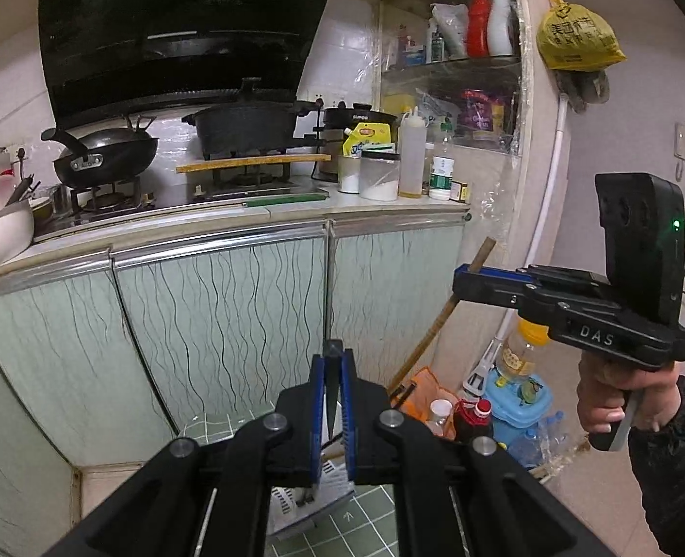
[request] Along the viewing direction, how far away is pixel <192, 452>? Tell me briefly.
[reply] Looks like 2.4 in.
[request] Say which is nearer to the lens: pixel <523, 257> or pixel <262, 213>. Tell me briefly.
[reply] Going with pixel <262, 213>.
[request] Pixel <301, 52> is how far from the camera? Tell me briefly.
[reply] The depth is 30.2 in.
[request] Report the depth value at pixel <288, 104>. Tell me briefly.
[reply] Estimated at 27.1 in.
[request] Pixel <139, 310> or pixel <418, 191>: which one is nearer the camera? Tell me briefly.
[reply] The nearer one is pixel <139, 310>.
